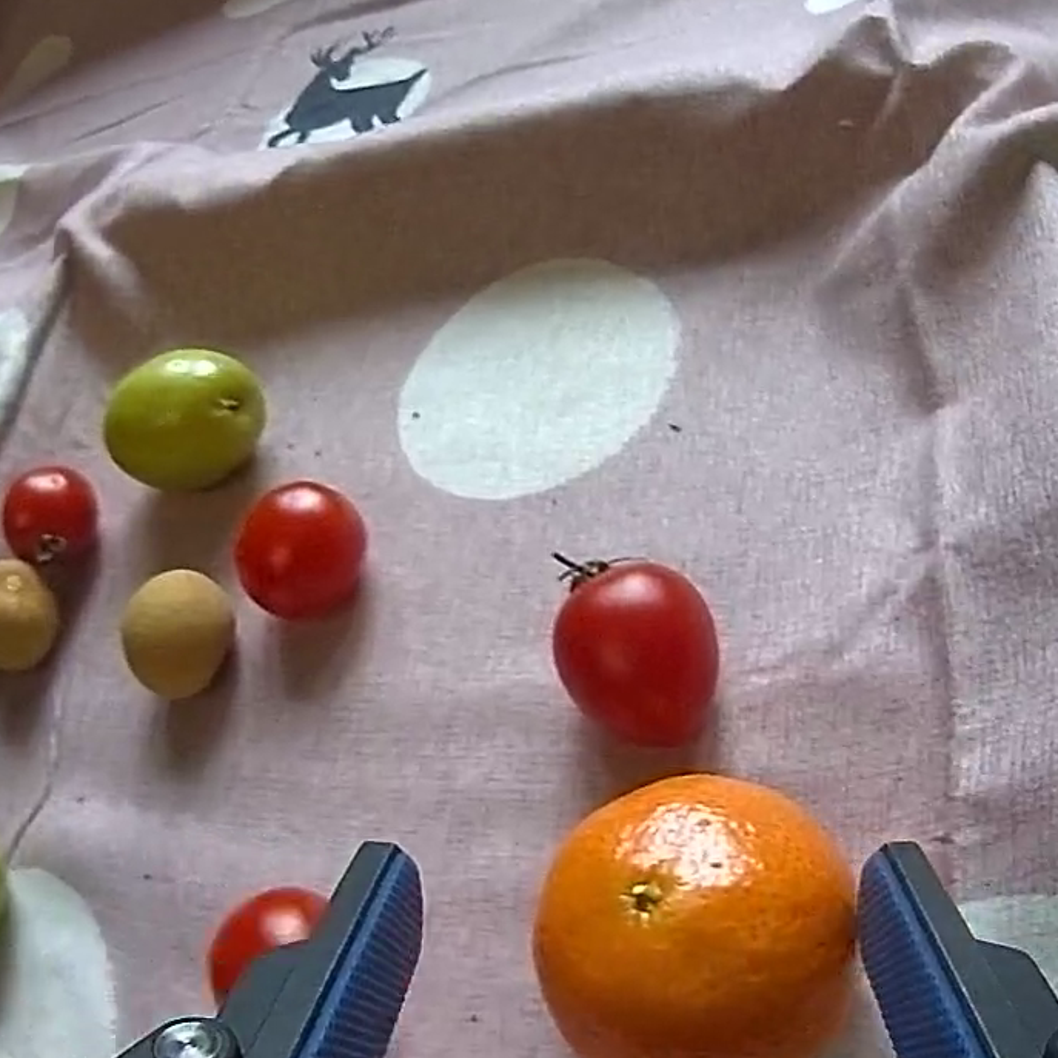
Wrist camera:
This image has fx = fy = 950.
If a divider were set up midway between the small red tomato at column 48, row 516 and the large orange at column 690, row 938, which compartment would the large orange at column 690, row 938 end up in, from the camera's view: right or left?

Right.

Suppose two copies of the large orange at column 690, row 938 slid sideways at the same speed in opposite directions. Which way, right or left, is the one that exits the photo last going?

Left.

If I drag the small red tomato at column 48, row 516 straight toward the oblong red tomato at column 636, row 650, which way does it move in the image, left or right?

Right.

